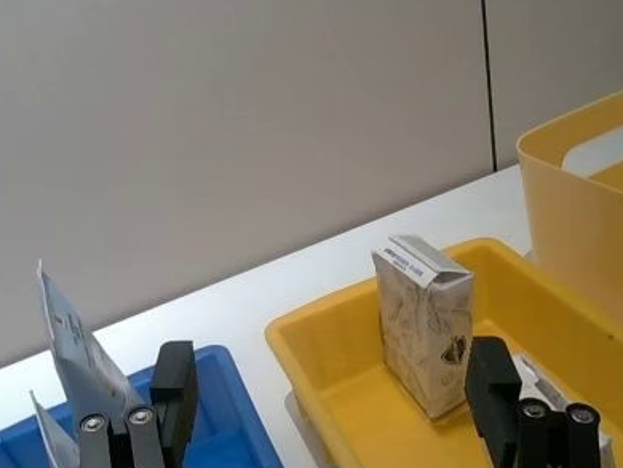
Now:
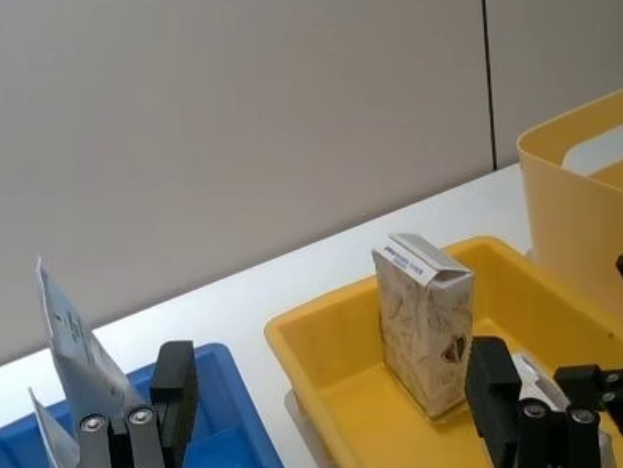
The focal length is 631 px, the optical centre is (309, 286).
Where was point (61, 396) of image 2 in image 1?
[62, 398]
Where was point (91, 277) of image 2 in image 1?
[92, 278]
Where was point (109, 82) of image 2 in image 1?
[109, 84]
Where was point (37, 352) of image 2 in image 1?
[38, 354]
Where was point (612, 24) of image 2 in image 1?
[612, 26]
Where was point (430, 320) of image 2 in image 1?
[430, 321]
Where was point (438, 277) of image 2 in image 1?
[438, 278]
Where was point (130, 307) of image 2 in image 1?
[130, 309]
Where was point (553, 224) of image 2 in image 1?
[553, 225]
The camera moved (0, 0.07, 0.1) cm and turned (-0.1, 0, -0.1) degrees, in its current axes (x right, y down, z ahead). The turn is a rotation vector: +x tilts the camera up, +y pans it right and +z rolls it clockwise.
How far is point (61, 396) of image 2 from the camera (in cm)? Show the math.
Same point in image 1: (62, 398)
Lens distortion: small
With the camera's turn undone = (62, 398) rotated by (0.1, 0, 0.1) degrees = (62, 396)
Shift in x = 62 - 61 = 1 px, too small to triangulate
Estimated depth ≈ 52.8 cm
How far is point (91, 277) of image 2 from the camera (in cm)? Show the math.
Same point in image 1: (92, 278)
Lens distortion: small
With the camera's turn undone = (92, 278) rotated by (0.1, 0, 0.1) degrees = (92, 277)
Shift in x = 92 - 91 = 1 px, too small to triangulate
Estimated depth ≈ 55.7 cm
